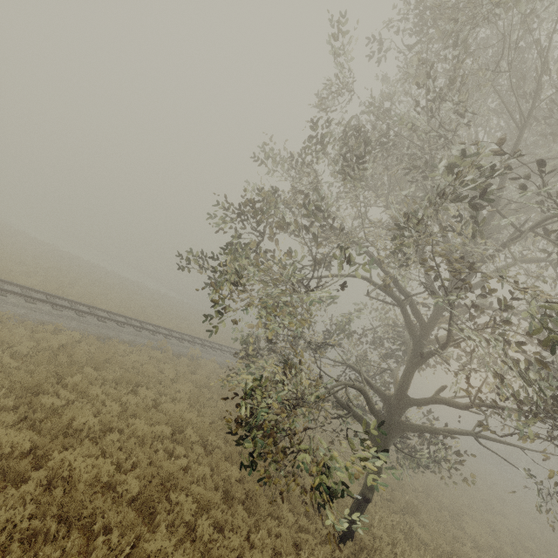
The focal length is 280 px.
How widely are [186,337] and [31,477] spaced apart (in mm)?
15944

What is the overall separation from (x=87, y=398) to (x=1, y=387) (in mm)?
2064

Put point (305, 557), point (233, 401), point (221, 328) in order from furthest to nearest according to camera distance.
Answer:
point (221, 328)
point (233, 401)
point (305, 557)

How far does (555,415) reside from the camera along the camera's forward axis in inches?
205

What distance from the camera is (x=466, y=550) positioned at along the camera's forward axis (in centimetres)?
1093

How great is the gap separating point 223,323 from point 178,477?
414cm

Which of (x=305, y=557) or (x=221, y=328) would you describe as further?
(x=221, y=328)

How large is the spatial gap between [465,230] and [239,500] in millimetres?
8922

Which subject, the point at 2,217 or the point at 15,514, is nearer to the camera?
the point at 15,514

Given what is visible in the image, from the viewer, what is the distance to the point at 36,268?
1998cm

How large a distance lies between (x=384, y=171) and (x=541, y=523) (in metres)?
29.2

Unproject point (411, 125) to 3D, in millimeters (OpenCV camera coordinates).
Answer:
(2900, -3359, 6125)

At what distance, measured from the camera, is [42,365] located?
909cm

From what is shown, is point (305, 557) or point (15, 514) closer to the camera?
point (15, 514)

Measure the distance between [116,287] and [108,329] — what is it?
57.6 feet

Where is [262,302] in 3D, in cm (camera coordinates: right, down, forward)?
(-43, 64, 744)

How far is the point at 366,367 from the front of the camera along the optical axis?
47.1ft

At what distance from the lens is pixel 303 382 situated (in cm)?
703

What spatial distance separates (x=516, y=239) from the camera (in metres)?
6.95

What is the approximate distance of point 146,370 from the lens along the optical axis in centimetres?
1202

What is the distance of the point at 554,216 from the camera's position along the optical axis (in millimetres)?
5824

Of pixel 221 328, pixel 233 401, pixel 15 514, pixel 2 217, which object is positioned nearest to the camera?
pixel 15 514
